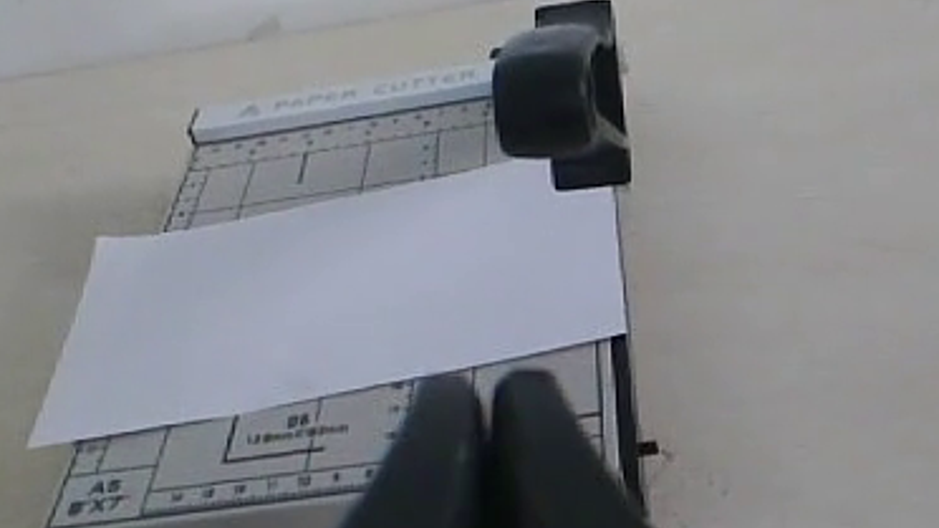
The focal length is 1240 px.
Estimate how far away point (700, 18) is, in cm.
62.8
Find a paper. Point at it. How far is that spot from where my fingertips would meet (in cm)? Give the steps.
Where the fingertips would meet: at (484, 457), depth ~ 12.0 cm
Paper: at (470, 269), depth ~ 44.2 cm
Ahead = object depth - fingertip depth = 44.2 - 12.0 = 32.2 cm
Right of the fingertips ~ -0.7 cm
Down from the fingertips ~ 1.9 cm
Distance = sqrt(ahead**2 + right**2 + down**2) = sqrt(32.2**2 + (-0.7)**2 + 1.9**2) = 32.3 cm
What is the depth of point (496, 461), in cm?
9.8
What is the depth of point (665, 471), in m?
0.398
